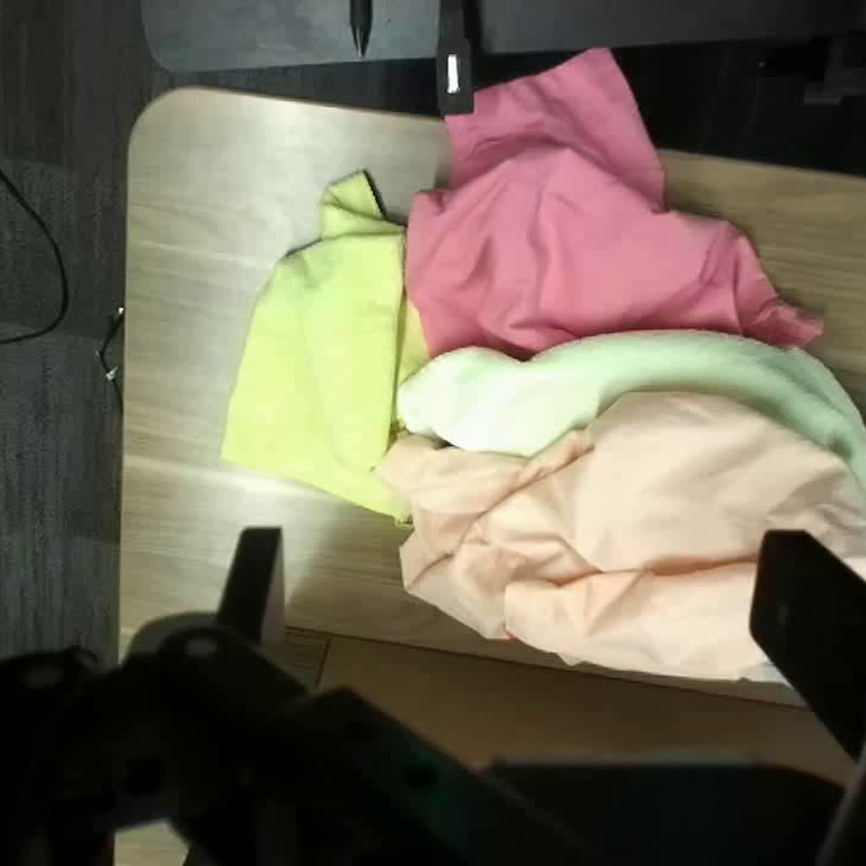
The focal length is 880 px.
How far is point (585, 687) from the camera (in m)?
0.704
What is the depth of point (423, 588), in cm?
67.3
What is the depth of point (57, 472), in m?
1.606
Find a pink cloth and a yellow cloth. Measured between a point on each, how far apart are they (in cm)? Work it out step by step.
Pink cloth: pixel (579, 549), depth ≈ 57.4 cm
Yellow cloth: pixel (333, 340), depth ≈ 58.6 cm
Gap in the image plane ≈ 21.1 cm
Depth gap = 58.6 − 57.4 = 1.2 cm
Total distance = √(gap in the image plane² + depth gap²) = √(21.1² + 1.2²) = 21.1 cm
